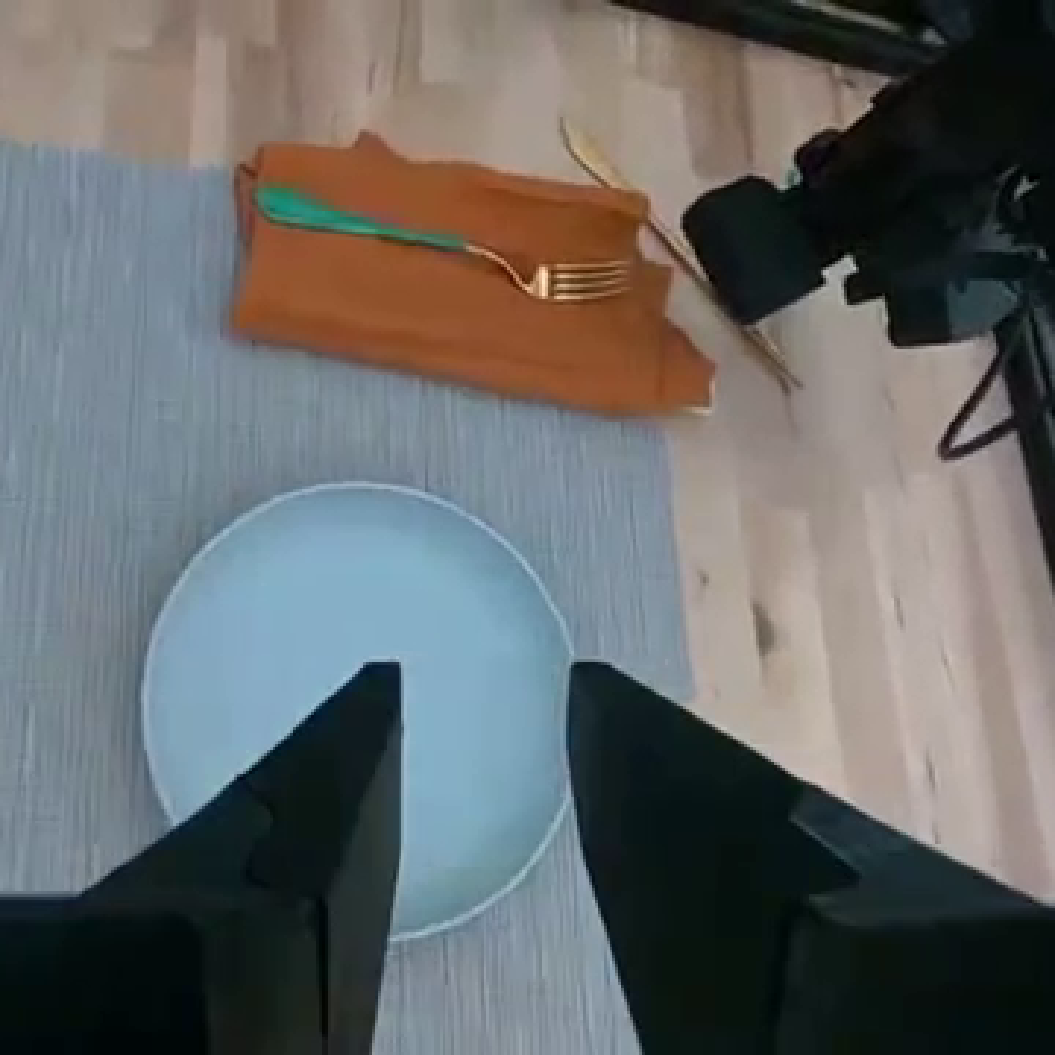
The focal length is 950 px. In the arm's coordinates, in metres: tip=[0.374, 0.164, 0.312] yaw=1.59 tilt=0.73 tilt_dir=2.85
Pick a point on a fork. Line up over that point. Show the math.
Fork: pixel (578, 279)
Going straight down, the gripper lands at: (216, 813)
Offset right in the picture ≈ 0.171 m
Offset up in the picture ≈ 0.275 m
Picture right, in the arm's axes = (cos(yaw), sin(yaw)) = (cos(1.59), sin(1.59)) = (-0.019, 1.000)
Picture up, in the arm's axes = (-sin(yaw), cos(yaw)) = (-1.000, -0.019)
Move = offset right × picture right + offset up × picture up = 0.171 × (-0.019, 1.000) + 0.275 × (-1.000, -0.019) = (-0.278, 0.166) m
New position = tip + move = (0.374, 0.164) + (-0.278, 0.166) = (0.096, 0.330) m
Distance to move = √((-0.278)² + 0.166²) = 0.324 m
Already lined up (within 0.02 m)? 0.324 ≥ 0.02, so no
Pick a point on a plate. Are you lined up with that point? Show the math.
Plate: pixel (358, 572)
Going straight down, the gripper lands at: (216, 813)
Offset right in the picture ≈ 0.059 m
Offset up in the picture ≈ 0.109 m
Picture right, in the arm's axes = (cos(yaw), sin(yaw)) = (cos(1.59), sin(1.59)) = (-0.019, 1.000)
Picture up, in the arm's axes = (-sin(yaw), cos(yaw)) = (-1.000, -0.019)
Move = offset right × picture right + offset up × picture up = 0.059 × (-0.019, 1.000) + 0.109 × (-1.000, -0.019) = (-0.110, 0.057) m
New position = tip + move = (0.374, 0.164) + (-0.110, 0.057) = (0.264, 0.221) m
Distance to move = √((-0.110)² + 0.057²) = 0.124 m
Lined up (within 0.02 m)? 0.124 ≥ 0.02, so no
